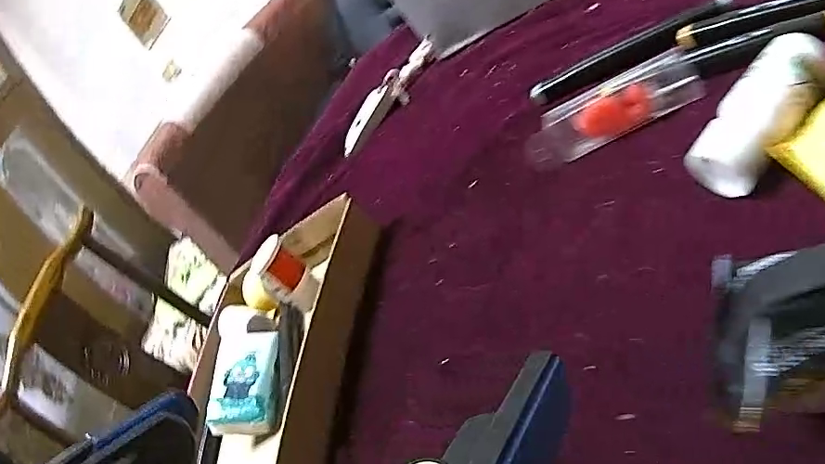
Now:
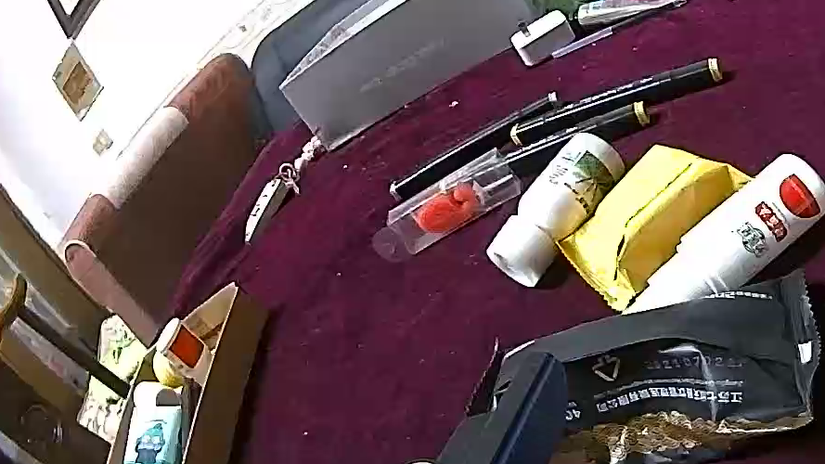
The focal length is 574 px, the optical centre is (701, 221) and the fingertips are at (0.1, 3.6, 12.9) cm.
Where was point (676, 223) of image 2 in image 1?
out of view
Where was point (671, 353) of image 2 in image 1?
out of view
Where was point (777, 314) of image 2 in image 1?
out of view
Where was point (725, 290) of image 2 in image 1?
out of view
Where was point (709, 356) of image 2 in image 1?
out of view
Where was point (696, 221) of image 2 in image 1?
out of view
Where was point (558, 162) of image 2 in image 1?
[766, 63]
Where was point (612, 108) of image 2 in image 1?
[801, 13]
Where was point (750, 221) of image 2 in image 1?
out of view
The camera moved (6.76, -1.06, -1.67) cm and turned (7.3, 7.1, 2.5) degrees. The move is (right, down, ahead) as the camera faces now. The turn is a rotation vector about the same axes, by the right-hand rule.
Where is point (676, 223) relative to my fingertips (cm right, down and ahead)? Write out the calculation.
Same point in image 1: out of view, so can't triangulate
Estimated depth ≈ 23.8 cm
Right of the camera = (x - centre x) * depth / focal length = (676 - 701) * 23.8 / 574 = -1.0 cm
Down from the camera = (y - centre y) * depth / focal length = (223 - 221) * 23.8 / 574 = 0.1 cm
Offset = (right, down, depth) - fingertips = (-1.0, 0.1, 23.8) - (0.1, 3.6, 12.9) = (-1.1, -3.5, 10.9) cm
Would closing now pinch that exact spot? no
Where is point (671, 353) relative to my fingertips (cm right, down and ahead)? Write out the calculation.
Same point in image 1: out of view, so can't triangulate
Estimated depth ≈ 17.6 cm
Right of the camera = (x - centre x) * depth / focal length = (671 - 701) * 17.6 / 574 = -0.9 cm
Down from the camera = (y - centre y) * depth / focal length = (353 - 221) * 17.6 / 574 = 4.0 cm
Offset = (right, down, depth) - fingertips = (-0.9, 4.0, 17.6) - (0.1, 3.6, 12.9) = (-1.0, 0.4, 4.7) cm
Would closing now pinch that exact spot? no
